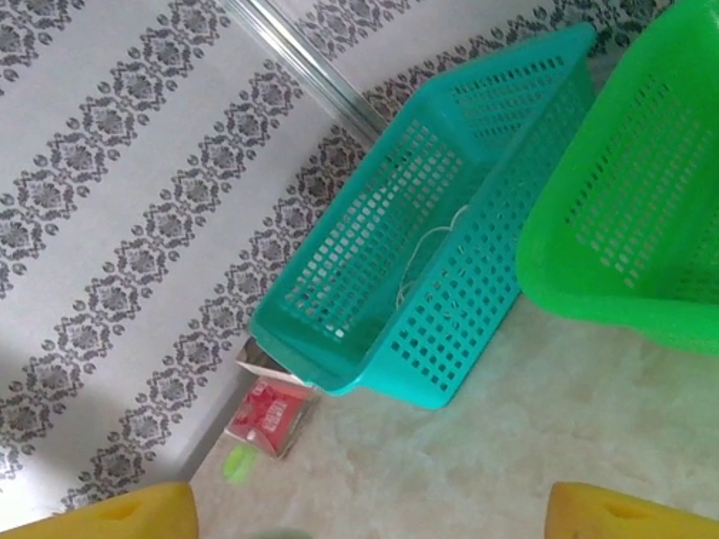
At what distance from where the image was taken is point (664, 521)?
0.073 metres

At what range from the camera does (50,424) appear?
0.695 m

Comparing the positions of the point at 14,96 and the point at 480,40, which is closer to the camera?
the point at 480,40

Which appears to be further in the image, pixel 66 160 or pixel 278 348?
pixel 66 160

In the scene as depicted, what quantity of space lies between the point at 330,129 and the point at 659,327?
0.688 metres

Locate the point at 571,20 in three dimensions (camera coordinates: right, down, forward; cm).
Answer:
(20.0, -23.4, 53.4)

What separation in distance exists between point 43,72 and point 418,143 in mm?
453

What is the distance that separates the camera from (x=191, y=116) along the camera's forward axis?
0.765 m

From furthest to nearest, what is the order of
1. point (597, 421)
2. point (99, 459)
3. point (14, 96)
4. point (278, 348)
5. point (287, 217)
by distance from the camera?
point (287, 217) > point (99, 459) > point (14, 96) > point (278, 348) > point (597, 421)

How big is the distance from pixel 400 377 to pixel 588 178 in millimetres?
184

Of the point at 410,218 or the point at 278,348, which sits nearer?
the point at 278,348

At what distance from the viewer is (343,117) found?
2.830ft

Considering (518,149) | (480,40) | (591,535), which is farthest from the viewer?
(480,40)

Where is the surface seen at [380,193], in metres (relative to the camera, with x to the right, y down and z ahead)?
(0.024, -0.084, 0.632)

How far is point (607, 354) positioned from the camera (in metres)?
0.366

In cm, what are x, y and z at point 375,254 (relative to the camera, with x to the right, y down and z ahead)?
(1.9, -1.6, 63.1)

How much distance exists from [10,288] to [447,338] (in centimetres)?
54.2

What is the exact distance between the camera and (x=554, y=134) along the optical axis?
426 millimetres

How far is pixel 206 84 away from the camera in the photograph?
2.535 feet

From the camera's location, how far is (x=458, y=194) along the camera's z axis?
0.645 m

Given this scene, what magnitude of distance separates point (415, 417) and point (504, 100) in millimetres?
325

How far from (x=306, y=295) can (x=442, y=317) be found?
0.228 m

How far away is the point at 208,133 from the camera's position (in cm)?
77.7
